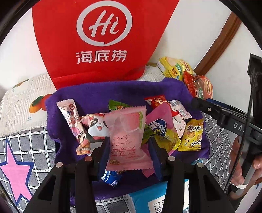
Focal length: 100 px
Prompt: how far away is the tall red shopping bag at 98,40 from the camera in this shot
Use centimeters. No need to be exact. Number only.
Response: 13

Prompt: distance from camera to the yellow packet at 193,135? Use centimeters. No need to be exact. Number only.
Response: 19

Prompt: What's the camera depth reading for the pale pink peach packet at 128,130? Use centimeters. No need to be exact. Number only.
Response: 11

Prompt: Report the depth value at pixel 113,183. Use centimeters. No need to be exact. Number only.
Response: 13

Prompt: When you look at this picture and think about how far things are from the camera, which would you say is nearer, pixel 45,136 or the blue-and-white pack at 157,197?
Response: blue-and-white pack at 157,197

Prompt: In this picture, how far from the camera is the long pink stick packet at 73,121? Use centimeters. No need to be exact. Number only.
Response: 15

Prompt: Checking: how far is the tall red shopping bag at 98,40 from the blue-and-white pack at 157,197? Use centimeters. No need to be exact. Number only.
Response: 26

